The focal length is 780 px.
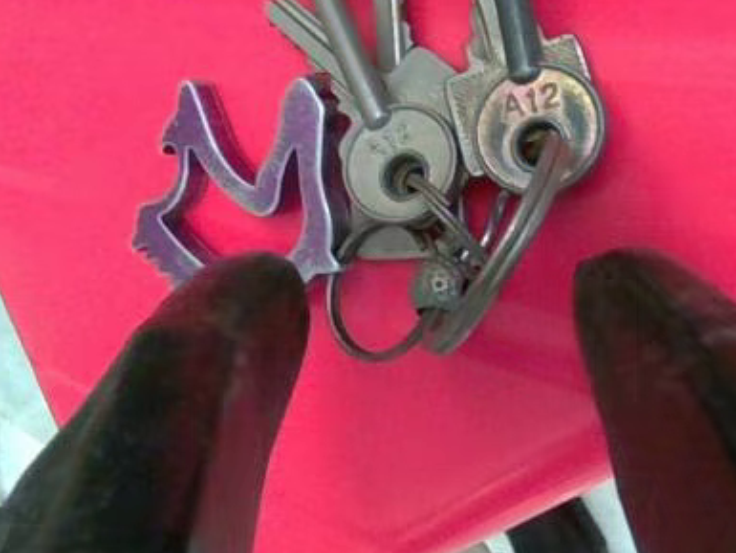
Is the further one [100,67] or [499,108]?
[100,67]

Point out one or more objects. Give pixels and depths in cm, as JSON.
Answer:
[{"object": "purple M-shaped fob", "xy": [239, 173], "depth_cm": 15.1}]

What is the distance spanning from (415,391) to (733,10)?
0.255ft

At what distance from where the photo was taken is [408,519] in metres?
0.140

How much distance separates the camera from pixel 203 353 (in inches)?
2.92

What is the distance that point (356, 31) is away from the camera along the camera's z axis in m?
0.128

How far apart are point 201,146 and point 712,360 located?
0.110 metres

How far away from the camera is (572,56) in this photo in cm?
10.9

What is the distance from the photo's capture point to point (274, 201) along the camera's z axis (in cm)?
14.4

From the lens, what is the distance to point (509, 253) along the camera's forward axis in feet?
0.355

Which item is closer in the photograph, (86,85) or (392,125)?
(392,125)

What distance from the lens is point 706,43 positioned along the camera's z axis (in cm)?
10.0

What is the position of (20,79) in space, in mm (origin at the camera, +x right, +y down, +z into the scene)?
(-92, -52, 204)

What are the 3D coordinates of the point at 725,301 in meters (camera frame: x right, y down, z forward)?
(0.042, 0.003, 0.088)

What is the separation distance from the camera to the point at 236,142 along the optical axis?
15.6cm

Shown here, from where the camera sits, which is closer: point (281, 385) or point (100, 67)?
point (281, 385)

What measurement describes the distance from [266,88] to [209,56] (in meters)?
0.018

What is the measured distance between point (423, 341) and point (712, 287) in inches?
1.81
